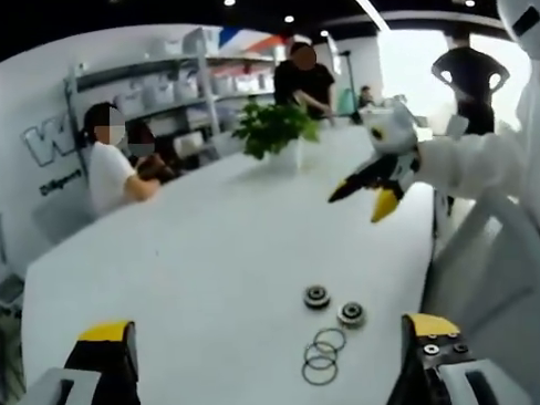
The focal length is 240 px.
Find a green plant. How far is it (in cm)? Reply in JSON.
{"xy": [269, 126], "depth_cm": 86.0}
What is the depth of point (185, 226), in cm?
67.9
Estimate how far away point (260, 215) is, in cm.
65.8
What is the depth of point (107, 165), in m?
0.912
